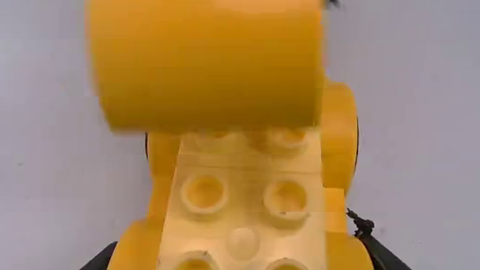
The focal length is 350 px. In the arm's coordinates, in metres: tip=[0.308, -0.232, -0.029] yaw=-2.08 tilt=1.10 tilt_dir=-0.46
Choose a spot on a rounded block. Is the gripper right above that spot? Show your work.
Rounded block: pixel (210, 35)
Going straight down, the gripper lands at: (237, 256)
Offset right in the picture: about 0.003 m
Offset up in the picture: about 0.009 m
Picture right, in the arm's axes = (cos(yaw), sin(yaw)) = (cos(-2.08), sin(-2.08)) = (-0.487, -0.873)
Picture up, in the arm's axes = (-sin(yaw), cos(yaw)) = (0.873, -0.487)
Move = offset right * picture right + offset up * picture up = 0.003 * (-0.487, -0.873) + 0.009 * (0.873, -0.487) = (0.006, -0.007) m
Goal = tip + move = (0.308, -0.232) + (0.006, -0.007) = (0.314, -0.239) m
Distance to move = sqrt(0.006^2 + (-0.007)^2) = 0.009 m
Lined up (within 0.02 m)? 0.009 < 0.02, so yes
